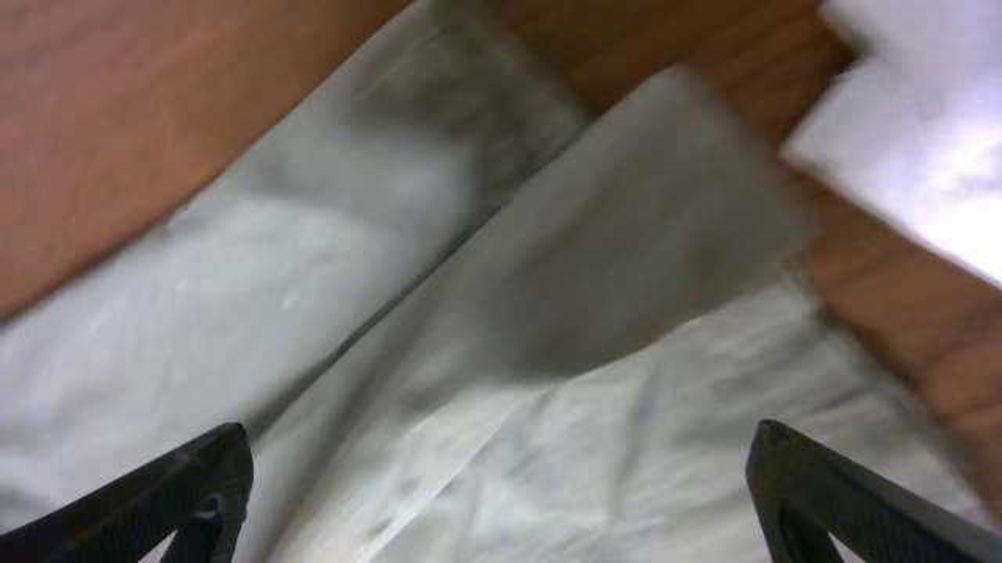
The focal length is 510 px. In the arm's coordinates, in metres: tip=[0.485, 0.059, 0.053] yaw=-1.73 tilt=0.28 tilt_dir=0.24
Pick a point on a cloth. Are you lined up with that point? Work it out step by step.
Cloth: pixel (478, 346)
Where the gripper would land: (519, 365)
Gap right in the picture ~ -0.012 m
Gap up in the picture ~ 0.006 m
Picture right, in the arm's axes = (cos(yaw), sin(yaw)) = (cos(-1.73), sin(-1.73)) = (-0.159, -0.987)
Picture up, in the arm's axes = (-sin(yaw), cos(yaw)) = (0.987, -0.159)
Move = gap right * picture right + gap up * picture up = -0.012 * (-0.159, -0.987) + 0.006 * (0.987, -0.159) = (0.008, 0.011) m
Target = tip + move = (0.485, 0.059) + (0.008, 0.011) = (0.493, 0.070) m
Length of the move = sqrt(0.008**2 + 0.011**2) = 0.014 m
Lined up (within 0.02 m)? 0.014 < 0.02, so yes
